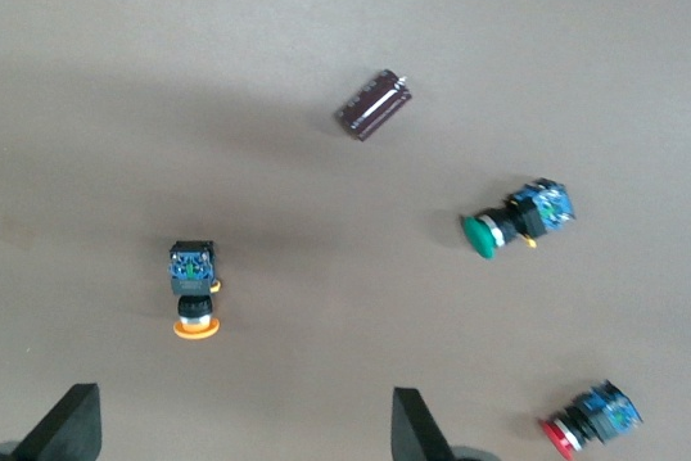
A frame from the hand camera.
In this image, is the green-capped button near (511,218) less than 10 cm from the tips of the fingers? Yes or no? No
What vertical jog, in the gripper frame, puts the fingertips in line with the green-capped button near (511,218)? 3.0 cm up
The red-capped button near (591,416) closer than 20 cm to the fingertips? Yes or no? No
